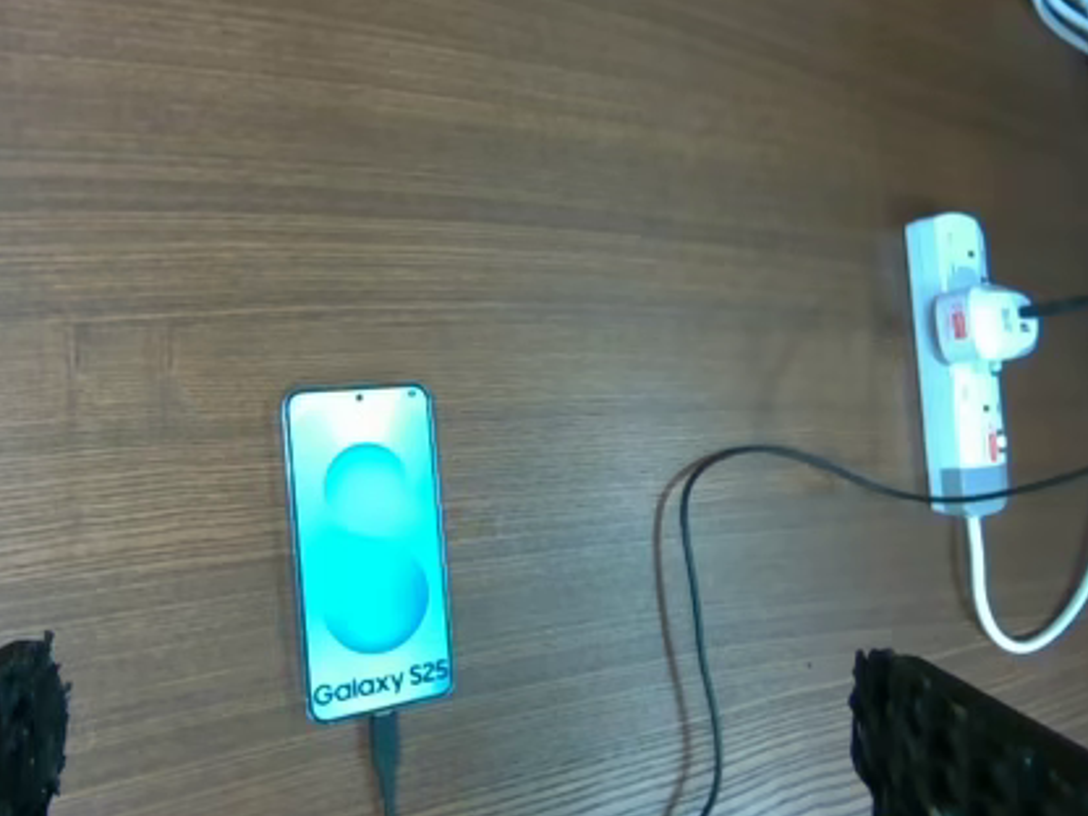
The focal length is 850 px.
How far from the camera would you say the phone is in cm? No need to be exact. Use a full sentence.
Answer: Looking through the camera, the phone is about 39 centimeters away.
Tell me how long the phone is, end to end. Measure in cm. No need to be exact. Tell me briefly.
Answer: Measured end to end, the phone is approximately 14 centimeters.
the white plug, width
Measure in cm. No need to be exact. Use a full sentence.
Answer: From the image, the width of the white plug is estimated at 6 centimeters.
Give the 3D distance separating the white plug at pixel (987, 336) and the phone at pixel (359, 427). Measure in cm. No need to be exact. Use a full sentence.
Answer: Measured point to point, the white plug at pixel (987, 336) and the phone at pixel (359, 427) are 41 centimeters apart.
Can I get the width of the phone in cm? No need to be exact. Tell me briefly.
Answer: For the phone, the width is 7 centimeters.
